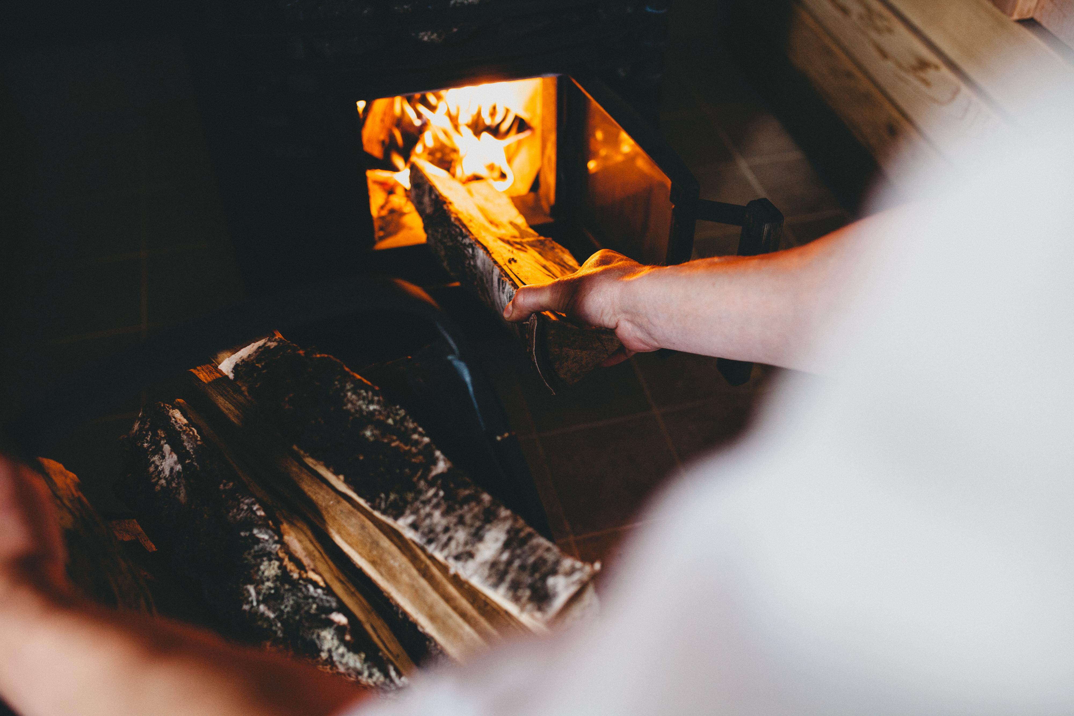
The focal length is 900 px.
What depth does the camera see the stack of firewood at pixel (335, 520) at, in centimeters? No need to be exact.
62 cm
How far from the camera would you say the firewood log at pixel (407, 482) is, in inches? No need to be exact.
23 in
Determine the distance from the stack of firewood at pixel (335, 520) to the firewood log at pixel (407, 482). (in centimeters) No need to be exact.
7 cm
